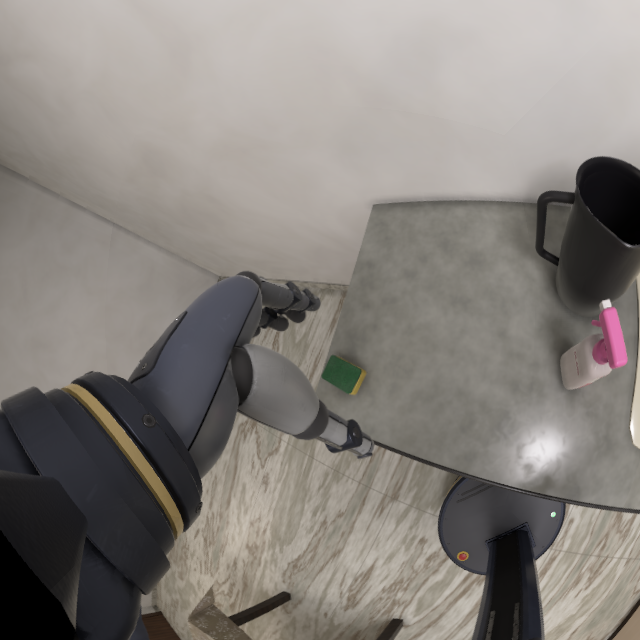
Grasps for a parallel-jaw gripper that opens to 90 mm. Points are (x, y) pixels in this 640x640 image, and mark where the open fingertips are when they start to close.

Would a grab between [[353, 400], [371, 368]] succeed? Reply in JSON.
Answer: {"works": false, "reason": "off_balance"}

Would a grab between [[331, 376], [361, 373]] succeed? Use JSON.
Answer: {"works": false, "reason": "too_narrow"}

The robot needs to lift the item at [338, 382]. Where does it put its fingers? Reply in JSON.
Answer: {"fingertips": [[338, 390], [353, 359]]}

